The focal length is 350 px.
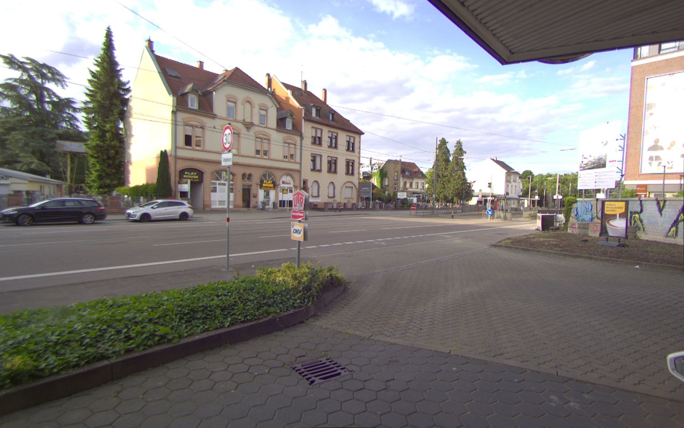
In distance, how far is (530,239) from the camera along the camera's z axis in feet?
43.3

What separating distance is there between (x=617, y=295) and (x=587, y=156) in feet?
50.8

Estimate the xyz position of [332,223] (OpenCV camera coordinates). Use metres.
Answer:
(-0.77, 0.43, 22.86)

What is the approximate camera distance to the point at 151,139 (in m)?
34.9

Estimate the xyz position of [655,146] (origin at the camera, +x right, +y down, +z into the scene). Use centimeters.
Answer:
(2788, -608, 3148)

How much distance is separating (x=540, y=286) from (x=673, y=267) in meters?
4.08

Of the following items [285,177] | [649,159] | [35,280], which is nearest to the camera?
[35,280]

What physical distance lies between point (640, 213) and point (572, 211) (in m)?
5.70

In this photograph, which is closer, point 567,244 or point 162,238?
point 567,244

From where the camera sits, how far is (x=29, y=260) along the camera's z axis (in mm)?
8745

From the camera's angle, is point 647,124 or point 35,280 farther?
point 647,124

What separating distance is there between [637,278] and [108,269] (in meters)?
11.7

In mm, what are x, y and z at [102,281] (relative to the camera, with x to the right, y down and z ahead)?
(-4662, 1197, 6753)

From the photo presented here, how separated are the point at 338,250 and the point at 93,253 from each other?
7.38 metres

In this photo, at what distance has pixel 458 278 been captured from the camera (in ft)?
25.3

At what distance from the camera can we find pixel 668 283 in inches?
263

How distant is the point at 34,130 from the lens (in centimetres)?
6066

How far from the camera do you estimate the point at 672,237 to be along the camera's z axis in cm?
1421

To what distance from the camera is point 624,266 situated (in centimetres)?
859

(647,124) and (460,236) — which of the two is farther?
(647,124)

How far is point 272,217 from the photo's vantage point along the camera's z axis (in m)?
27.6

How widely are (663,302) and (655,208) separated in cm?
1284

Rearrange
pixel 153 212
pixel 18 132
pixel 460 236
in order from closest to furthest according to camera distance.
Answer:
1. pixel 460 236
2. pixel 153 212
3. pixel 18 132
